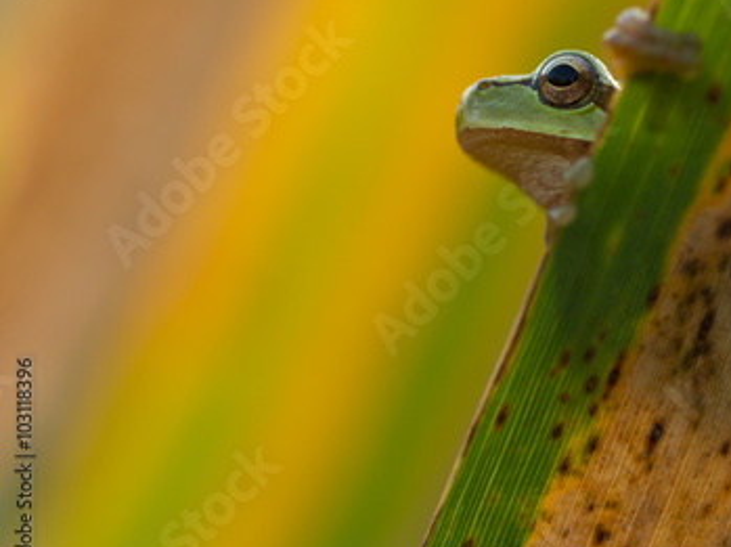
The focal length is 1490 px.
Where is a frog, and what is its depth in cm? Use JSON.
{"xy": [564, 112], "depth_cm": 12.4}
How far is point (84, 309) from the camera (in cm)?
14.4
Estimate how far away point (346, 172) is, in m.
0.147
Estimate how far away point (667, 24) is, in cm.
7.5
